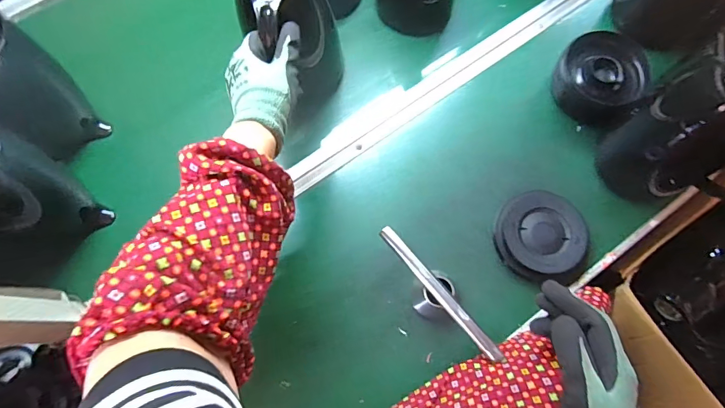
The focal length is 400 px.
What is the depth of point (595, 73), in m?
0.562
